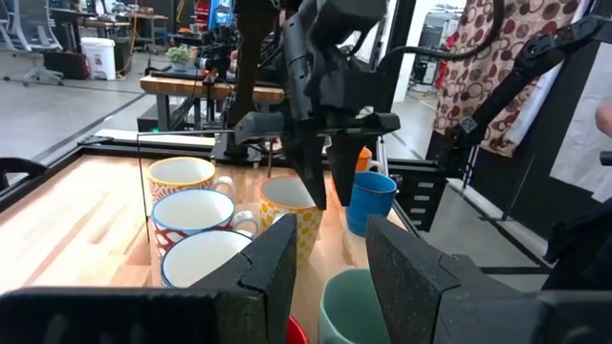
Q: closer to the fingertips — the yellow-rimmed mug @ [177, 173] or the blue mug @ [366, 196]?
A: yellow-rimmed mug
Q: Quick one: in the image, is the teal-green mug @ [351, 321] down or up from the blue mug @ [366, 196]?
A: down
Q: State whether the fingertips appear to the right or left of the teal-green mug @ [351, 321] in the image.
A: left
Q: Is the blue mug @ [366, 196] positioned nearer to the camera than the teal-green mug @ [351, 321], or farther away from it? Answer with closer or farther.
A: farther
